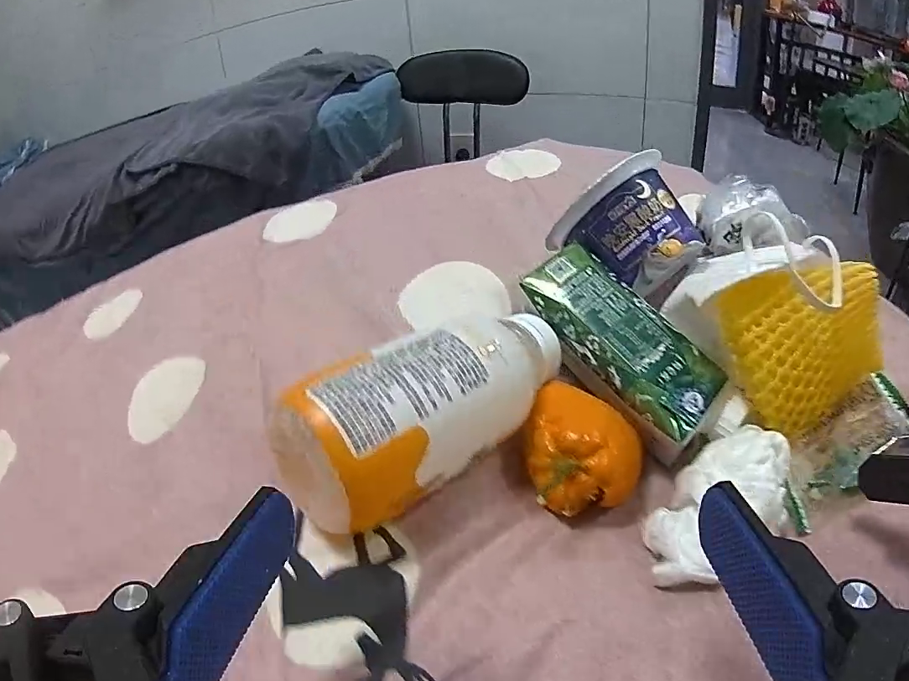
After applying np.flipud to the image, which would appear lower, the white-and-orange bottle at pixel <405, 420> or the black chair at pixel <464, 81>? The black chair.
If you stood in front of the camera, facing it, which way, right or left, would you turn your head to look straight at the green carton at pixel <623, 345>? Left.
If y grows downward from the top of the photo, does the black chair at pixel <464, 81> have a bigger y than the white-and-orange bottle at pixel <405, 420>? No.
